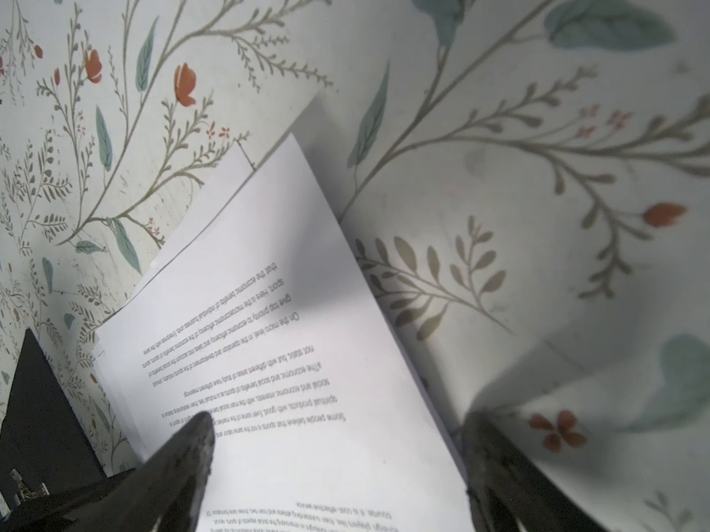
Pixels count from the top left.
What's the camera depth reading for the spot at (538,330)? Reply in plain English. 0.084 metres.
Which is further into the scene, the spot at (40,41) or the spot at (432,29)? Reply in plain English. The more distant is the spot at (40,41).
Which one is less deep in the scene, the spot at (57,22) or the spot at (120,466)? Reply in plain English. The spot at (57,22).
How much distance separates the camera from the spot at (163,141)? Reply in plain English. It's 0.135 metres away.
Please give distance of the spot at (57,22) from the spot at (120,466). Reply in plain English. Straight line: 0.297 metres.
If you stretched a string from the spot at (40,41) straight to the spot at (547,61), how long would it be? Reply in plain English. Looks like 0.261 metres.
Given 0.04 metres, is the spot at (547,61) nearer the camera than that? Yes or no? no
